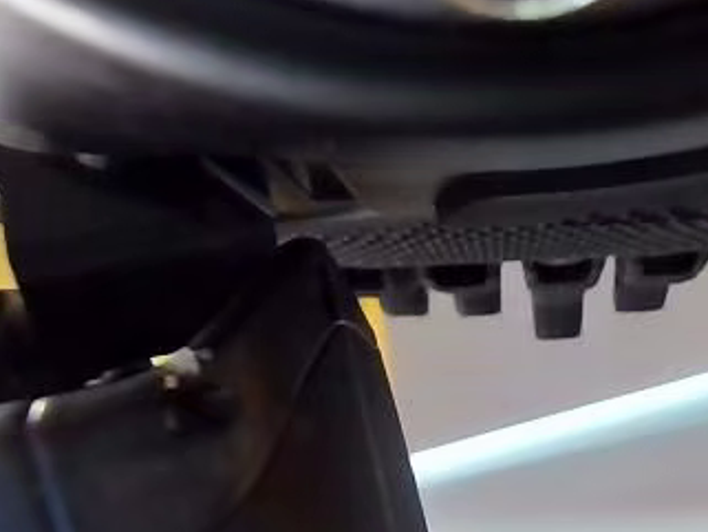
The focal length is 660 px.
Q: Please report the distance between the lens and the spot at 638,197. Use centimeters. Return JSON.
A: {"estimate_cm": 6.7}
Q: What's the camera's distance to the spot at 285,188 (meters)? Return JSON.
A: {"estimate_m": 0.074}
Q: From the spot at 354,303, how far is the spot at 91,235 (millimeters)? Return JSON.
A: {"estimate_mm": 26}
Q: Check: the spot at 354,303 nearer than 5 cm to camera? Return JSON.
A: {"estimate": false}
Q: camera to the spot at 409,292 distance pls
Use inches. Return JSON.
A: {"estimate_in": 4.5}
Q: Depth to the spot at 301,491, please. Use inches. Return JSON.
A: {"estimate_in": 2.3}
